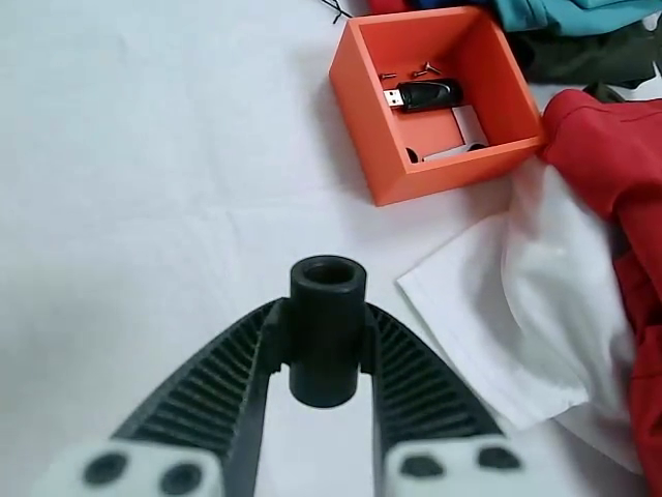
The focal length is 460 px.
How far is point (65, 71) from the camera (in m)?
0.272
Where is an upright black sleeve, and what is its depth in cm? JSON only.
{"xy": [326, 356], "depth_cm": 13.1}
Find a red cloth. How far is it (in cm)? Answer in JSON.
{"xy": [610, 165], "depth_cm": 24.5}
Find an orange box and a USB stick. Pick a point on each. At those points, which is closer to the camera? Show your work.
Orange box: at (433, 171), depth ≈ 25.8 cm
USB stick: at (425, 95), depth ≈ 30.9 cm
Comparison: 25.8 < 30.9
Answer: orange box
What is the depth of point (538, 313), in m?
0.265
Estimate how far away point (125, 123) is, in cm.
27.2
